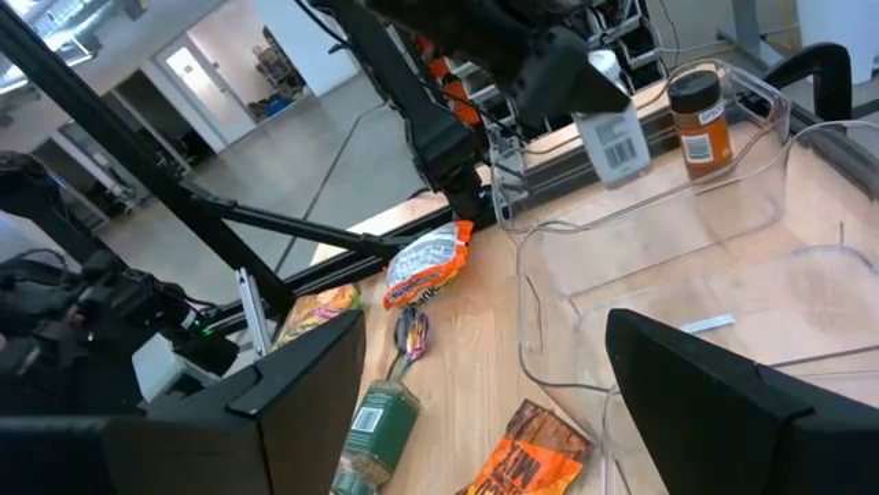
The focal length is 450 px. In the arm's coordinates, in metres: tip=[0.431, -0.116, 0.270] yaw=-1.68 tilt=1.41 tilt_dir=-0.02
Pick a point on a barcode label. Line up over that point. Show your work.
Barcode label: at (610, 135)
Spot straight below the gripper: below the image
Gap right in the image ~ 0.095 m
Gap up in the image ~ 0.264 m
Image right, in the arm's axes = (cos(yaw), sin(yaw)) = (cos(-1.68), sin(-1.68)) = (-0.109, -0.994)
Image up, in the arm's axes = (-sin(yaw), cos(yaw)) = (0.994, -0.109)
Move = gap right * image right + gap up * image up = 0.095 * (-0.109, -0.994) + 0.264 * (0.994, -0.109) = (0.252, -0.123) m
New position = tip + move = (0.431, -0.116) + (0.252, -0.123) = (0.683, -0.239) m
Length of the move = sqrt(0.252**2 + (-0.123)**2) = 0.280 m
Already lined up (within 0.02 m)? 0.280 >= 0.02, so no
